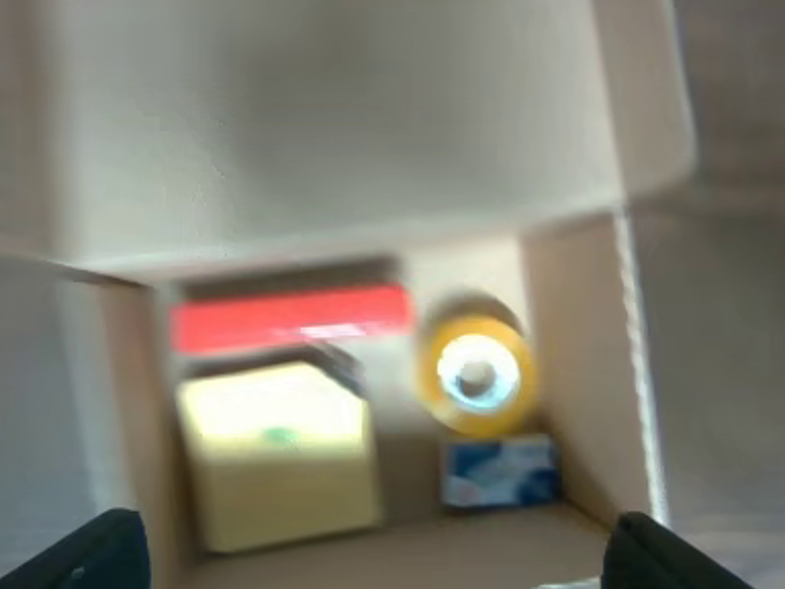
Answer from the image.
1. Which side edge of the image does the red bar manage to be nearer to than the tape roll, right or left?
left
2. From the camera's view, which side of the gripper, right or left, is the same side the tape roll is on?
right
